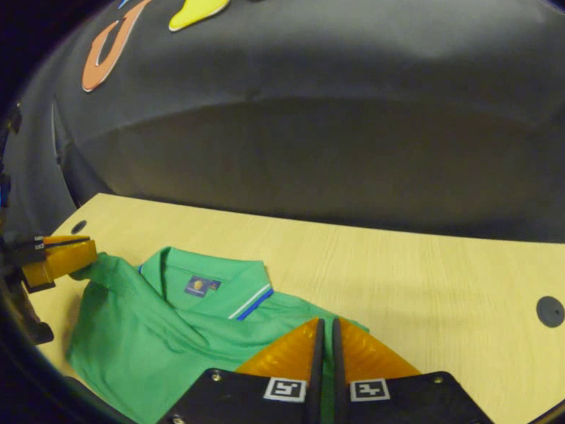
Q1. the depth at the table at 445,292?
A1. ~7.4 inches

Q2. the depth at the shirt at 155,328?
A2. ~7.3 inches

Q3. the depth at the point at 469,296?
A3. ~6.9 inches

